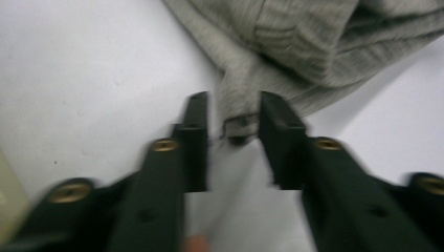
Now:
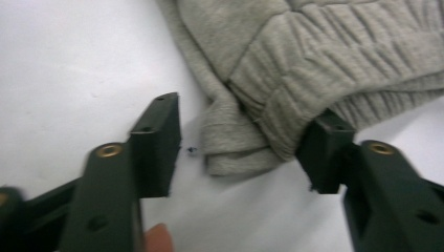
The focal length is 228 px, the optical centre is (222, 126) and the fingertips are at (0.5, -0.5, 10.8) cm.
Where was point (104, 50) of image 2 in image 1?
[119, 45]
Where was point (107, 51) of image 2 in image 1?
[122, 45]
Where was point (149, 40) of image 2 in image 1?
[157, 31]
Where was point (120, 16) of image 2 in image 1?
[126, 13]
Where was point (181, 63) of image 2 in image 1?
[190, 47]
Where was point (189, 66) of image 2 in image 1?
[199, 46]
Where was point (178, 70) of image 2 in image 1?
[188, 54]
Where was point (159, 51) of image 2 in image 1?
[169, 40]
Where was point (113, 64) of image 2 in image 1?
[129, 55]
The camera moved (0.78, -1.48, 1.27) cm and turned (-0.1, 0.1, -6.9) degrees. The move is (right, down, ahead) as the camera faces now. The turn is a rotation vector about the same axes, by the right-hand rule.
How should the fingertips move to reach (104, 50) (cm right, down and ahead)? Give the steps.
Same point in image 1: (119, 45)
Lens distortion: small
Corrected for the turn = (119, 45) rotated by (0.1, -0.1, 6.9) degrees = (129, 33)
Parallax in x = 129 − 104 = 25 px
Pixels from centre = 129 − 222 = -93 px
Depth = (focal length × move right − pixels from centre × move ahead) / parallax = (228 × 0.78 − (-93) × 1.27) / 25 = (177.84 − (-118.11)) / 25 = 295.95 / 25 = 11.8 cm
Right of the camera = (x − centre x) × depth / focal length = (104 − 222) × 11.8 / 228 = -6.1 cm
Down from the camera = (y − centre y) × depth / focal length = (50 − 126) × 11.8 / 228 = -3.9 cm
From the fingertips = (right, down, depth) − fingertips = (-6.1, -3.9, 11.8) − (0.5, -0.5, 10.8) = (-6.6, -3.4, 1.0) cm
If I closed now, would that point be between the fingertips? no
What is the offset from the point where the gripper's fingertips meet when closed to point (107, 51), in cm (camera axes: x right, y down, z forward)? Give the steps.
Same point in image 1: (122, 45)
Lens distortion: small
Corrected for the turn = (122, 45) rotated by (0.1, -0.1, 6.9) degrees = (132, 33)
Parallax in x = 132 − 107 = 25 px
Pixels from centre = 132 − 222 = -90 px
Depth = (focal length × move right − pixels from centre × move ahead) / parallax = (228 × 0.78 − (-90) × 1.27) / 25 = (177.84 − (-114.3)) / 25 = 292.14 / 25 = 11.7 cm
Right of the camera = (x − centre x) × depth / focal length = (107 − 222) × 11.7 / 228 = -5.9 cm
Down from the camera = (y − centre y) × depth / focal length = (51 − 126) × 11.7 / 228 = -3.8 cm
From the fingertips = (right, down, depth) − fingertips = (-5.9, -3.8, 11.7) − (0.5, -0.5, 10.8) = (-6.4, -3.3, 0.9) cm
If I closed now, would that point be between the fingertips? no
